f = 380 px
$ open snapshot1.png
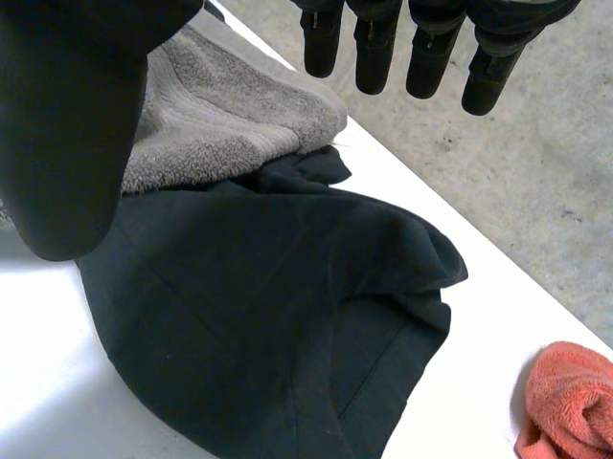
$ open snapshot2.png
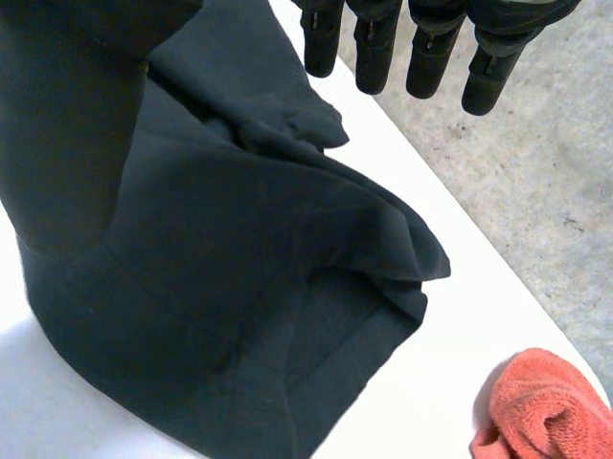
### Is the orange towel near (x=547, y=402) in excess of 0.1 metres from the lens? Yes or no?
Yes

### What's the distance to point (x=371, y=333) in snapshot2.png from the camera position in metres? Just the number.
0.271

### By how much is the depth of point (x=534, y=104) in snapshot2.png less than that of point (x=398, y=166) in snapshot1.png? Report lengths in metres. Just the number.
0.108

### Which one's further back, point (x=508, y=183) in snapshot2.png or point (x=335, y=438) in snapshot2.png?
point (x=508, y=183) in snapshot2.png

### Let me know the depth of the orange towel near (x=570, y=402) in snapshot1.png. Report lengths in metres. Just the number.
0.261

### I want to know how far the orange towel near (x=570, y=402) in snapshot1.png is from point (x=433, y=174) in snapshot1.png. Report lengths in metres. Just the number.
0.438

